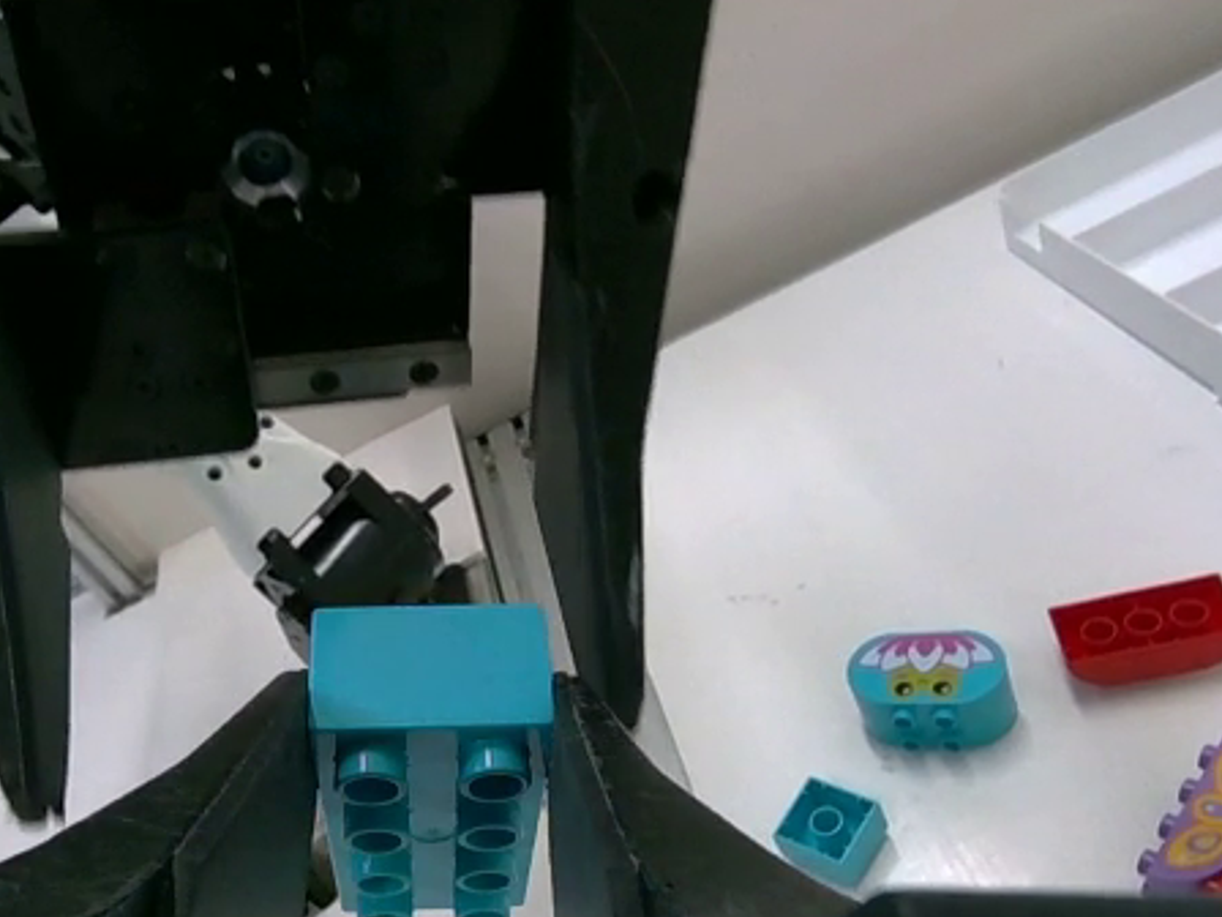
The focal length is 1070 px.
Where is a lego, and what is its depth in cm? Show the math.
Location: (1138, 637)
Edges: (1141, 591), (1161, 679)
Size in pixels = √((1161 − 1141)² + (679 − 591)²) = 90 px
Actual size ≈ 3.6 cm
Distance from the camera = focal length × actual size ÷ size in pixels = 1070 × 3.6 ÷ 90 = 42.8 cm
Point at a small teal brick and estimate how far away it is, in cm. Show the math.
Location: (836, 828)
Edges: (788, 811), (876, 855)
Size in pixels = √((876 − 788)² + (855 − 811)²) = 98 px
Actual size ≈ 3.7 cm
Distance from the camera = focal length × actual size ÷ size in pixels = 1070 × 3.7 ÷ 98 = 40.4 cm
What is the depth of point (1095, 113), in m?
0.755
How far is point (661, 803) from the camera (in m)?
0.096
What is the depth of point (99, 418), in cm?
20.0
